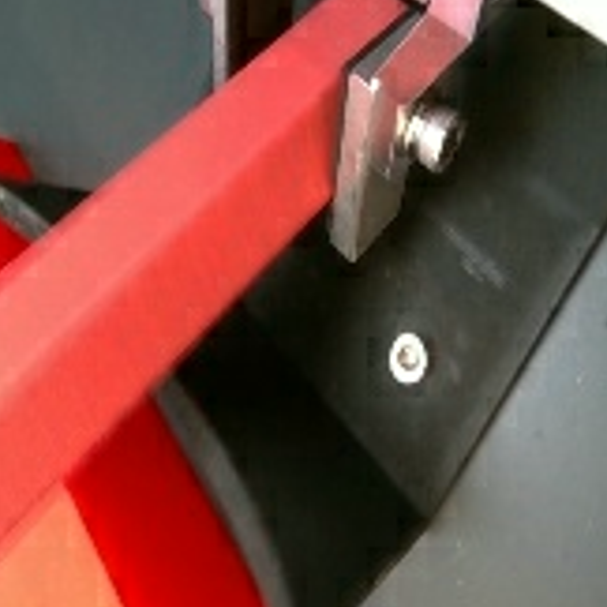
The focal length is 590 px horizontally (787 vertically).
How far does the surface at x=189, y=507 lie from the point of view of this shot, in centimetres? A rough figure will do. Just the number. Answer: 20
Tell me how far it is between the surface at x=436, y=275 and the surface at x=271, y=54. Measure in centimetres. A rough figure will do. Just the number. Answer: 6
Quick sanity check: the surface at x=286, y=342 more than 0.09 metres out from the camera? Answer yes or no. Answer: yes
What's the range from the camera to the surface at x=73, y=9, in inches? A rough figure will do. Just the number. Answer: 9
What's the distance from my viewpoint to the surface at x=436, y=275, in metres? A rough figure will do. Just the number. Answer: 0.16
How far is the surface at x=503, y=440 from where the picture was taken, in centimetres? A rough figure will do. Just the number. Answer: 16
